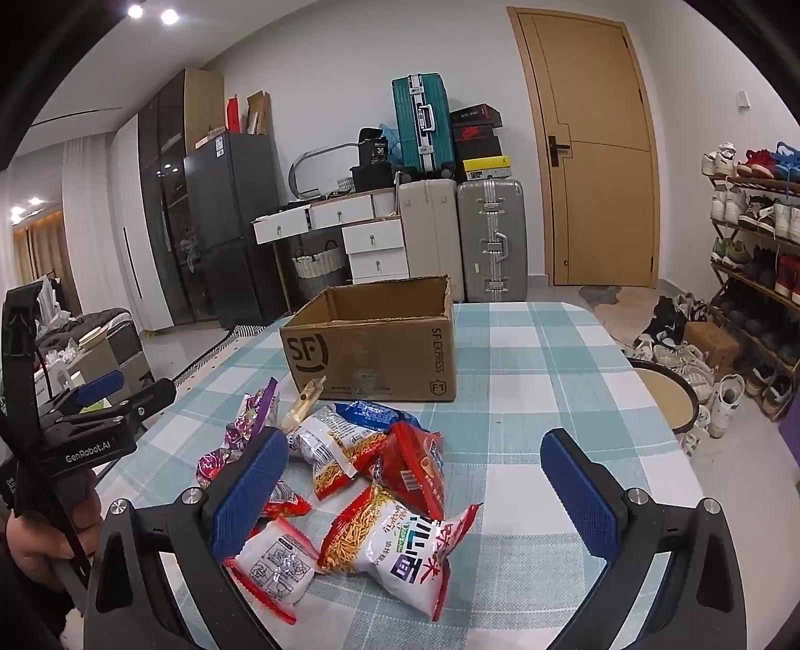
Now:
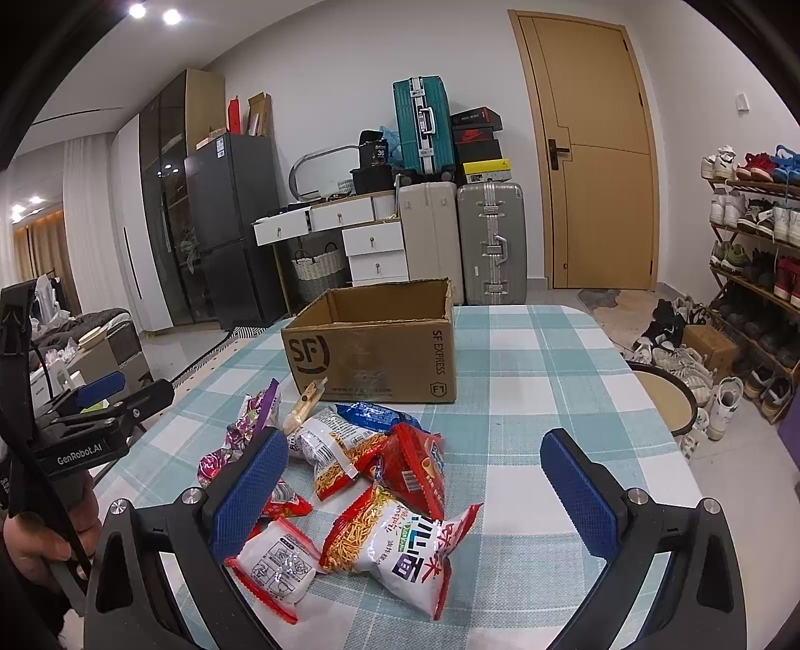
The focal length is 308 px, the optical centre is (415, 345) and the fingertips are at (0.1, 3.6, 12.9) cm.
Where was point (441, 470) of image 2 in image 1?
[441, 470]
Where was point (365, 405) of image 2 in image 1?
[364, 403]
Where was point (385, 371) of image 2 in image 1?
[385, 369]
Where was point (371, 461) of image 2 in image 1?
[370, 460]
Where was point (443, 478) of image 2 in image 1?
[442, 477]
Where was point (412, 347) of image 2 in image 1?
[412, 345]
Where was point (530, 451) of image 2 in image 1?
[530, 450]
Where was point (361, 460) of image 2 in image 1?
[359, 459]
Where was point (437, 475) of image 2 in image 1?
[436, 474]
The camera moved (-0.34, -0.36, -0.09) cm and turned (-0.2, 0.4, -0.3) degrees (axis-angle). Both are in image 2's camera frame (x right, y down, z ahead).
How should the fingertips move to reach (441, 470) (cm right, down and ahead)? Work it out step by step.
In image 1: (441, 470)
Lens distortion: small
Without the rotation = (441, 470) rotated by (0.2, -0.4, 0.3) degrees = (438, 469)
Disparity in x = 438 - 441 = -3 px, too small to triangulate
Depth ≈ 26.1 cm
Right of the camera ≈ 2.4 cm
Down from the camera ≈ 11.4 cm
Offset = (right, down, depth) - fingertips = (2.4, 11.4, 26.1) - (0.1, 3.6, 12.9) = (2.3, 7.8, 13.2) cm
Between the fingers? no
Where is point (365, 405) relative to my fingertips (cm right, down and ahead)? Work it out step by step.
In image 1: (364, 403)
Lens distortion: small
Without the rotation = (364, 403) rotated by (0.2, -0.4, 0.3) degrees = (362, 402)
Disparity in x = 362 - 365 = -3 px, too small to triangulate
Depth ≈ 31.6 cm
Right of the camera ≈ -5.3 cm
Down from the camera ≈ 6.3 cm
Offset = (right, down, depth) - fingertips = (-5.3, 6.3, 31.6) - (0.1, 3.6, 12.9) = (-5.4, 2.7, 18.7) cm
Between the fingers? no
